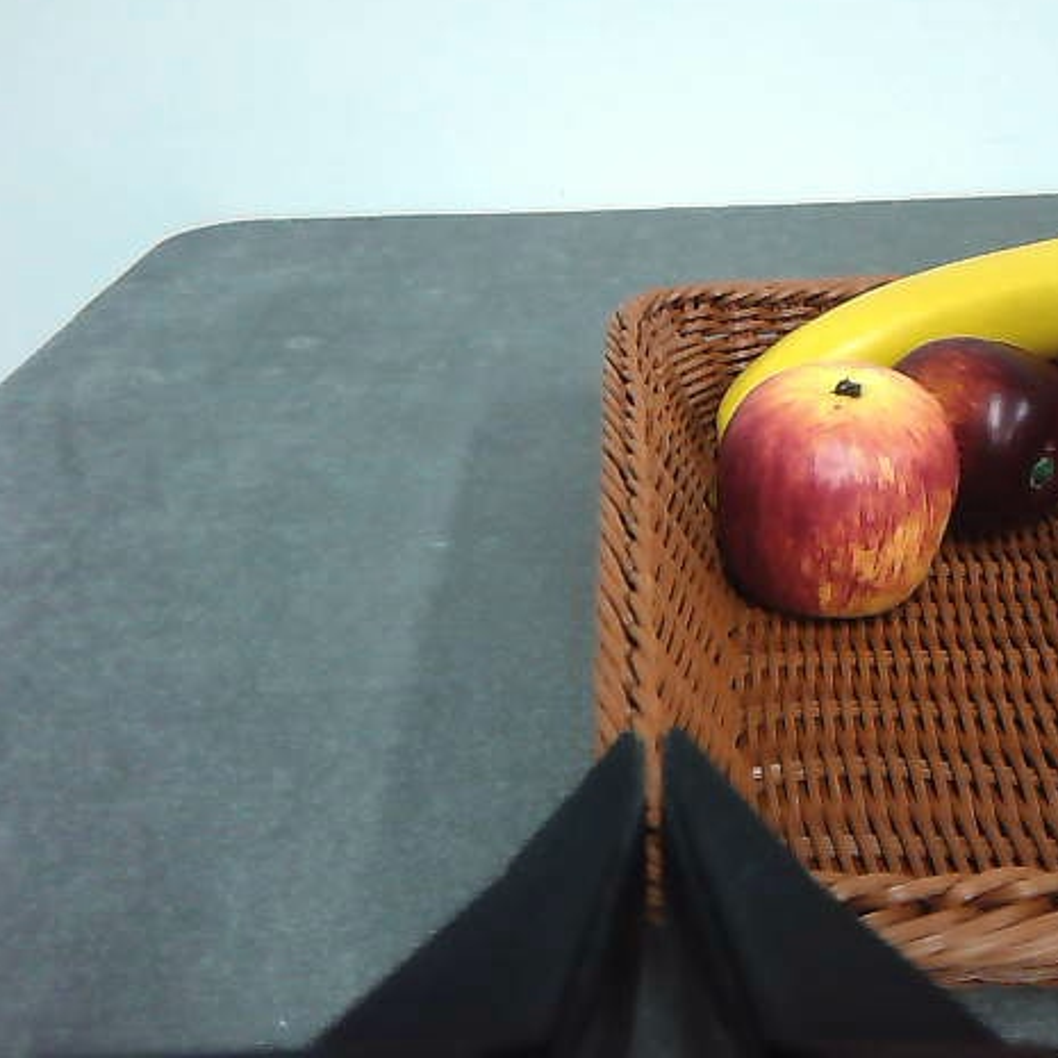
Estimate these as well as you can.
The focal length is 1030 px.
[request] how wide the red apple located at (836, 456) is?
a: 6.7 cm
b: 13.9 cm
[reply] a
